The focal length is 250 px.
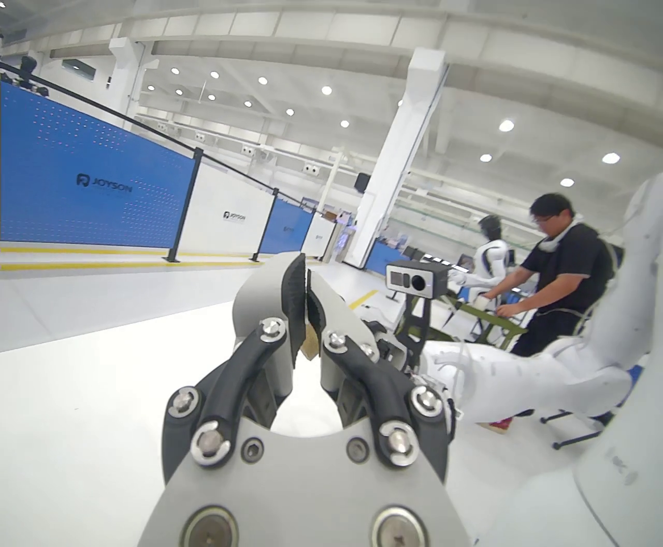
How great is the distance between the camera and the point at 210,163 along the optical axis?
2.54m

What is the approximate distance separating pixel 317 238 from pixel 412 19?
4.97 m

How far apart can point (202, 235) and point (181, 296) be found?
107.9 cm

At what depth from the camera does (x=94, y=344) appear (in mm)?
408

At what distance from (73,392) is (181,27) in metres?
9.91

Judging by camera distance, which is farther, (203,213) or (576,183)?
(576,183)

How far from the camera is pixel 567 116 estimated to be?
4.57 metres

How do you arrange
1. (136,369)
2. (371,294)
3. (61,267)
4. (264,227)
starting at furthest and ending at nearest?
1. (371,294)
2. (264,227)
3. (61,267)
4. (136,369)

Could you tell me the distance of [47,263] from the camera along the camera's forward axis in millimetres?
1540

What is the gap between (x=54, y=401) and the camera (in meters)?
0.29

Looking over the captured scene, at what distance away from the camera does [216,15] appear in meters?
6.01

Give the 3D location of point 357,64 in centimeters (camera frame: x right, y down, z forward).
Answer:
(108.7, -521.7, 586.1)

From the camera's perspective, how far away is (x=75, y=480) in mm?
226

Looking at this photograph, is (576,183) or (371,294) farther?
(576,183)

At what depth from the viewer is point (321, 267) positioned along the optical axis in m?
5.30

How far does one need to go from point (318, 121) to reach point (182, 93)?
4.80m

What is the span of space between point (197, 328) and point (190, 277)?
1.99 metres

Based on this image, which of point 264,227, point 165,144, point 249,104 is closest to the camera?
point 165,144

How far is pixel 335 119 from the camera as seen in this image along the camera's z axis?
7558mm

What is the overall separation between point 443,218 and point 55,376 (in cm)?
817.8

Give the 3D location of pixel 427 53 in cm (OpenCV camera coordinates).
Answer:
(224.9, -440.8, 461.3)

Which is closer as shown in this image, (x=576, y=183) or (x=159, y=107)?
(x=576, y=183)

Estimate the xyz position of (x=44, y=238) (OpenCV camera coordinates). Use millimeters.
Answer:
(-1865, -261, 1580)
